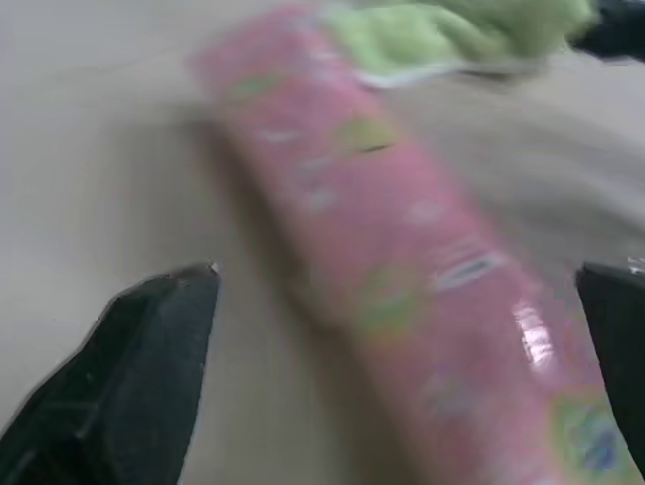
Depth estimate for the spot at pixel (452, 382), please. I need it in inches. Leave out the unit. 5.0
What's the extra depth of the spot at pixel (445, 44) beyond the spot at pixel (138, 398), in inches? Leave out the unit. 13.1
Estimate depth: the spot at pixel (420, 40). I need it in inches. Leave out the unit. 15.3
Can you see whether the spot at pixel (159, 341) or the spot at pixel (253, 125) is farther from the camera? spot at pixel (253, 125)
